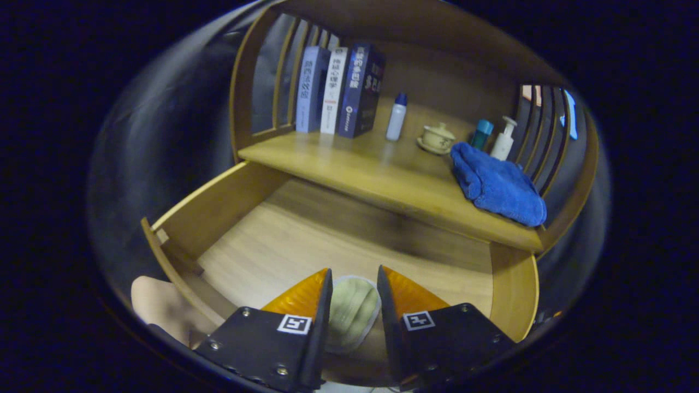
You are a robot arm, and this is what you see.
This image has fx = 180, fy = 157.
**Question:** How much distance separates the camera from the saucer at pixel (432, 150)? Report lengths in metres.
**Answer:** 0.358 m.

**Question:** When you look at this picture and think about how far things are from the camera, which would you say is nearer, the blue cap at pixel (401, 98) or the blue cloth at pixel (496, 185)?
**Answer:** The blue cloth.

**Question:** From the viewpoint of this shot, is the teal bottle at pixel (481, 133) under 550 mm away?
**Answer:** Yep.

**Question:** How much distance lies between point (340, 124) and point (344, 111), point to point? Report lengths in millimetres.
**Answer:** 34 mm.

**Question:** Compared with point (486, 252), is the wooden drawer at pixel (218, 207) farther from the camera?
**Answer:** Nope.

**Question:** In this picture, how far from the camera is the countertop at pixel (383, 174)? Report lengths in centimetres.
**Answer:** 23.8 cm.

